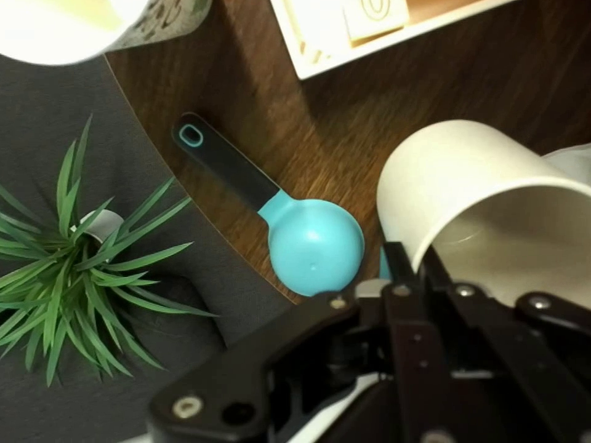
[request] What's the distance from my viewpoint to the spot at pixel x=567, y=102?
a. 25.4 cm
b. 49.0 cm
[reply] a. 25.4 cm
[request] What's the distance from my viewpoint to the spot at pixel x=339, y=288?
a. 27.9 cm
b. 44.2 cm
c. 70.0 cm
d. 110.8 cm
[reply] a. 27.9 cm
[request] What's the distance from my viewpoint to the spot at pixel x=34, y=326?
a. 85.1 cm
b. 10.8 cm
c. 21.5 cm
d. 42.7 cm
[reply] a. 85.1 cm
